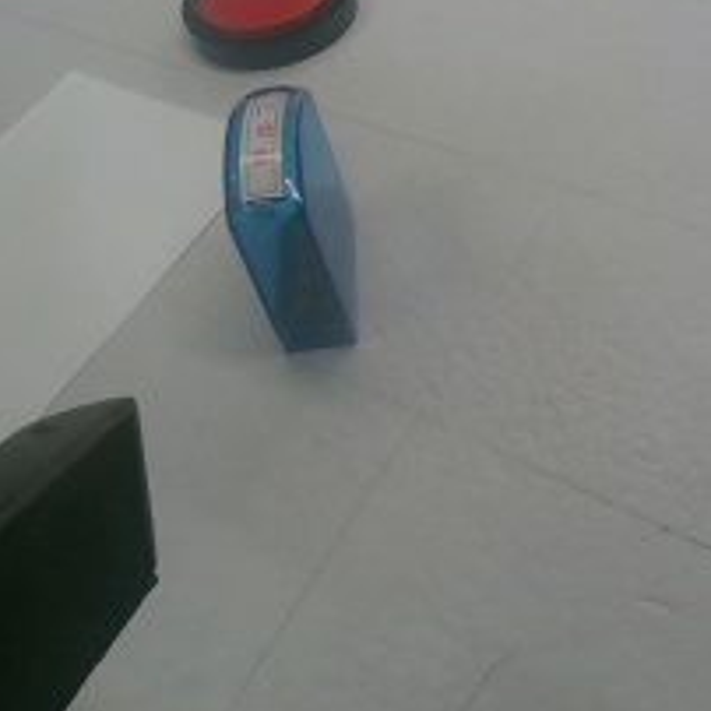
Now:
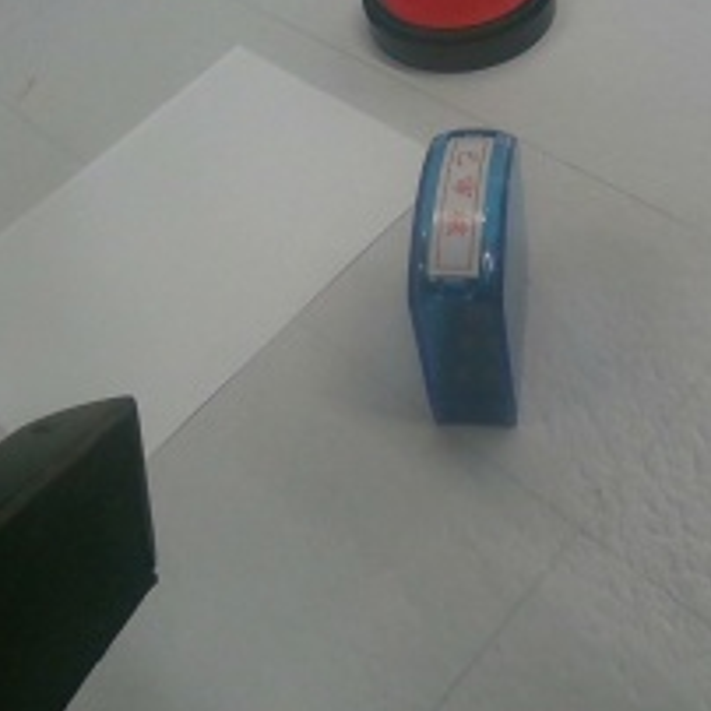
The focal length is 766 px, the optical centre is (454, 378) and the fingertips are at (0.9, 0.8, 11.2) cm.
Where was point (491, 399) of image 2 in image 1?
[325, 319]
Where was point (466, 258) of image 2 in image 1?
[271, 183]
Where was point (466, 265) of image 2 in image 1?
[272, 189]
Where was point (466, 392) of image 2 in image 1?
[305, 317]
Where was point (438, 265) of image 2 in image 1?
[248, 193]
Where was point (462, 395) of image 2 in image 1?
[302, 321]
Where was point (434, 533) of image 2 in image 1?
[295, 441]
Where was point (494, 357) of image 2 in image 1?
[320, 280]
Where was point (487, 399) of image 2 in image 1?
[322, 319]
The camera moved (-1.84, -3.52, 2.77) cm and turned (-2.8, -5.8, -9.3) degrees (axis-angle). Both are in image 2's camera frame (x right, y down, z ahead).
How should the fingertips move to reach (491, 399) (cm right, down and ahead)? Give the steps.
Match in image 1: (325, 319)
Lens distortion: small
With the camera's turn undone = (325, 319) rotated by (2.8, 5.8, 9.3) degrees = (417, 268)
Parallax in y = 268 − 399 = -131 px
Pixels from centre = 268 − 378 = -110 px
Depth = (focal length × move down − pixels from centre × move ahead) ÷ parallax = (766 × (-3.52) − (-110) × 2.77) ÷ (-131) = (-2696.32 − (-304.7)) ÷ (-131) = -2391.62 ÷ (-131) = 18.3 cm
Right of the camera = (x − centre x) × depth ÷ focal length = (491 − 454) × 18.3 ÷ 766 = 0.9 cm
Down from the camera = (y − centre y) × depth ÷ focal length = (399 − 378) × 18.3 ÷ 766 = 0.5 cm
From the fingertips = (right, down, depth) − fingertips = (0.9, 0.5, 18.3) − (0.9, 0.8, 11.2) = (0.0, -0.3, 7.1) cm
If I closed now, would that point be between the fingertips? no
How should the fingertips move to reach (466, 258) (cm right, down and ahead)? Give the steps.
Match in image 1: (271, 183)
Lens distortion: small
With the camera's turn undone = (271, 183) rotated by (2.8, 5.8, 9.3) degrees = (386, 126)
Parallax in y = 126 − 258 = -132 px
Pixels from centre = 126 − 378 = -252 px
Depth = (focal length × move down − pixels from centre × move ahead) ÷ parallax = (766 × (-3.52) − (-252) × 2.77) ÷ (-132) = (-2696.32 − (-698.04)) ÷ (-132) = -1998.28 ÷ (-132) = 15.1 cm
Right of the camera = (x − centre x) × depth ÷ focal length = (466 − 454) × 15.1 ÷ 766 = 0.2 cm
Down from the camera = (y − centre y) × depth ÷ focal length = (258 − 378) × 15.1 ÷ 766 = -2.4 cm
From the fingertips = (right, down, depth) − fingertips = (0.2, -2.4, 15.1) − (0.9, 0.8, 11.2) = (-0.7, -3.2, 3.9) cm
If I closed now, would that point be between the fingertips? no
